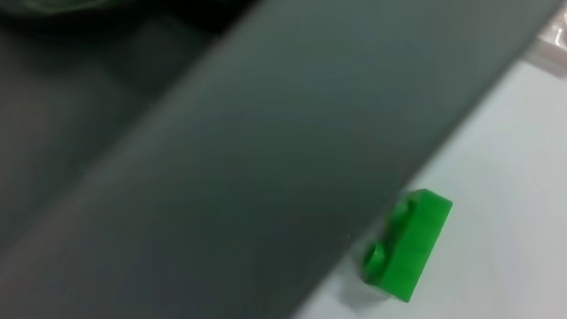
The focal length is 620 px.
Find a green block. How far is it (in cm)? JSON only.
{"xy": [394, 261], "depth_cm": 17.6}
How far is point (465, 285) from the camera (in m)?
0.191
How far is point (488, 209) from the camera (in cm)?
19.5
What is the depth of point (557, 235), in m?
0.197
